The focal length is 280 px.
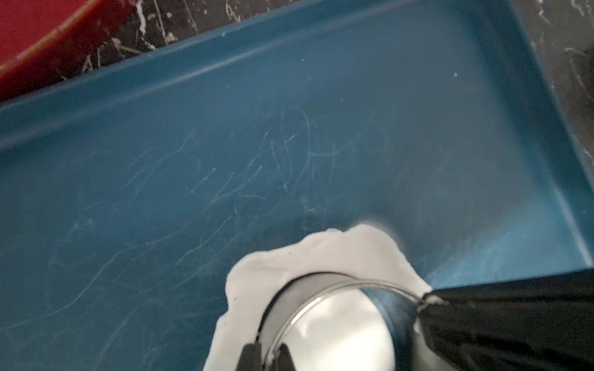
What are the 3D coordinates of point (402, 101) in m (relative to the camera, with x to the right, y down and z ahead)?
(0.049, -0.037, 0.142)

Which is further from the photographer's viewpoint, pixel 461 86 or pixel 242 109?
pixel 461 86

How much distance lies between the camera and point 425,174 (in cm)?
14.0

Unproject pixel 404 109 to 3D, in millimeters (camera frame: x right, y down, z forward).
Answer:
(50, -34, 142)

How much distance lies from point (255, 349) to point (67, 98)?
0.11m

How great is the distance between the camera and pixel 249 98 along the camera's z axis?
0.403 ft

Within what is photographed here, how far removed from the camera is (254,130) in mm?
121

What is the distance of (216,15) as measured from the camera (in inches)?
4.93

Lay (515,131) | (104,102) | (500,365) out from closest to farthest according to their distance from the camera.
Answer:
(500,365)
(104,102)
(515,131)

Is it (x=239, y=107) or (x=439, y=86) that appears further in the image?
(x=439, y=86)

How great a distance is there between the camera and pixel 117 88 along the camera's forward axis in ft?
0.34

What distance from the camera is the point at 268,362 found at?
8.3cm

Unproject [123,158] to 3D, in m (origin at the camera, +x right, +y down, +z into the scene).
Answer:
(-0.070, -0.010, 0.105)

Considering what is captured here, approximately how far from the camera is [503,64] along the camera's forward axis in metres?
0.16

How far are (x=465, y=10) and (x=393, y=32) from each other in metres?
0.04

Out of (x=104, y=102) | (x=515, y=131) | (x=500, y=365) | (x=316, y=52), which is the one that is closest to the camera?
(x=500, y=365)

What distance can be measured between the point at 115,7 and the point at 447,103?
15.4cm

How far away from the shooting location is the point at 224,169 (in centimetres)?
11.6

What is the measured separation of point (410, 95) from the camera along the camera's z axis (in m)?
0.14

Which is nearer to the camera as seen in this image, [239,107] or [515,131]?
[239,107]

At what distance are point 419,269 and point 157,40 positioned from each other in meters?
0.15

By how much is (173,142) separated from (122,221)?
3.6cm
